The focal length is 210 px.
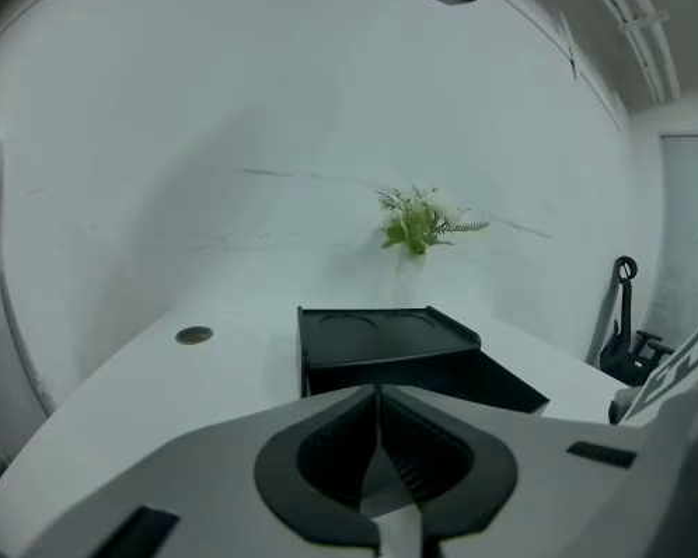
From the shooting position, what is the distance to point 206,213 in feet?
1.211

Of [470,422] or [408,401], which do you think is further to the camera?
[408,401]

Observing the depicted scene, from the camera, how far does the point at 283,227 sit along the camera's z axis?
0.403m

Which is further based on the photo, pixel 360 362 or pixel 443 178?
pixel 443 178

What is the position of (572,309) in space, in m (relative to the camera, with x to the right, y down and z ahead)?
(1.075, 0.140, 0.690)

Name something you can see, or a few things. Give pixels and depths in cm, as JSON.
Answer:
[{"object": "black box", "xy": [387, 339], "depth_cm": 24.1}]

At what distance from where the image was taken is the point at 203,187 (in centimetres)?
35.7

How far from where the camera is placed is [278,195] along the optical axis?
1.275ft

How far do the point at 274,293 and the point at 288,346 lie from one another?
0.441ft

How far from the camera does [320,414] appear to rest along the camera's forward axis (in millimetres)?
77

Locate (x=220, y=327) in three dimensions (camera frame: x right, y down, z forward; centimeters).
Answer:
(-23.3, 8.5, 35.6)

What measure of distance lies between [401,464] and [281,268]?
39.0 cm

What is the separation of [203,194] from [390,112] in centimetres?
41.1

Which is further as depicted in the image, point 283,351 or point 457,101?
point 457,101

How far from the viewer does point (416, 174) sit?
42.8 centimetres

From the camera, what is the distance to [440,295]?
0.506 m

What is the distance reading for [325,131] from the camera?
376mm

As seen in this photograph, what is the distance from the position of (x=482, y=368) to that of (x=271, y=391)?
0.262 metres
